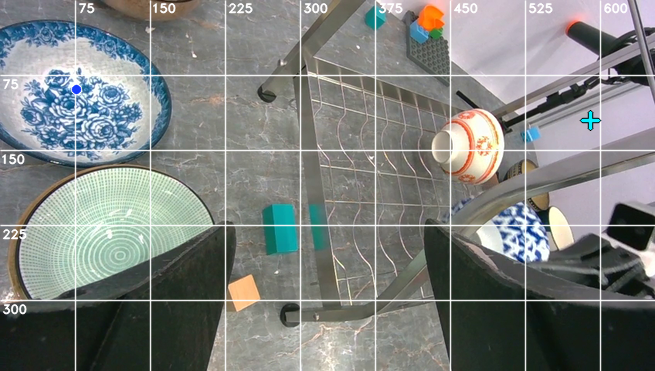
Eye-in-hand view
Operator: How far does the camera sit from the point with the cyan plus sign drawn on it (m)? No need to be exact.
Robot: approximately 0.86 m
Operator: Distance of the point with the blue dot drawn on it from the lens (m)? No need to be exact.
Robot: approximately 0.28 m
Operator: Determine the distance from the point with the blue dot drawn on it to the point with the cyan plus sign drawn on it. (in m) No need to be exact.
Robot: approximately 1.07 m
